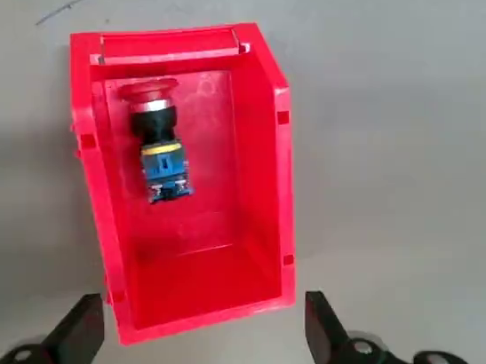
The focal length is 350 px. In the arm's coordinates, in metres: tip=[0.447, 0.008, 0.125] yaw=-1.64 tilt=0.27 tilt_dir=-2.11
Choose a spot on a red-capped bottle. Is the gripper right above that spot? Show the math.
Red-capped bottle: pixel (158, 149)
Spot straight below the gripper: (178, 212)
Gap right in the image ≈ -0.014 m
Gap up in the image ≈ 0.053 m
Image right, in the arm's axes = (cos(yaw), sin(yaw)) = (cos(-1.64), sin(-1.64)) = (-0.069, -0.998)
Image up, in the arm's axes = (-sin(yaw), cos(yaw)) = (0.998, -0.069)
Move = gap right × image right + gap up × image up = -0.014 × (-0.069, -0.998) + 0.053 × (0.998, -0.069) = (0.054, 0.010) m
Goal = tip + move = (0.447, 0.008) + (0.054, 0.010) = (0.501, 0.018) m
Distance to move = √(0.054² + 0.010²) = 0.055 m
Lined up (within 0.02 m)? 0.055 ≥ 0.02, so no
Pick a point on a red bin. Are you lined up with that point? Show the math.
Red bin: pixel (264, 181)
Spot straight below the gripper: (178, 212)
Gap right in the image ≈ 0.049 m
Gap up in the image ≈ 0.034 m
Image right, in the arm's axes = (cos(yaw), sin(yaw)) = (cos(-1.64), sin(-1.64)) = (-0.069, -0.998)
Image up, in the arm's axes = (-sin(yaw), cos(yaw)) = (0.998, -0.069)
Move = gap right × image right + gap up × image up = 0.049 × (-0.069, -0.998) + 0.034 × (0.998, -0.069) = (0.031, -0.051) m
Goal = tip + move = (0.447, 0.008) + (0.031, -0.051) = (0.478, -0.043) m
Distance to move = √(0.031² + (-0.051)²) = 0.060 m
Lined up (within 0.02 m)? 0.060 ≥ 0.02, so no
